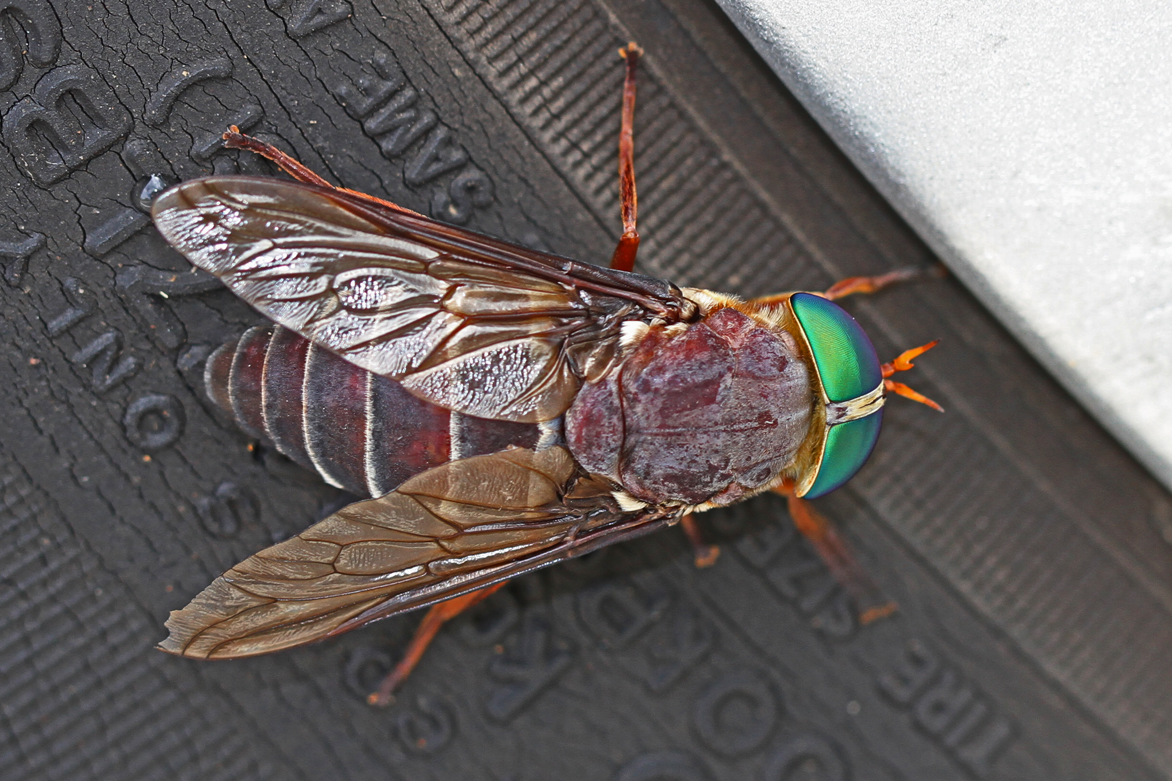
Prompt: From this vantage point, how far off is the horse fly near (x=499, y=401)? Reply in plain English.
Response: The depth of the horse fly near (x=499, y=401) is 3.4 cm.

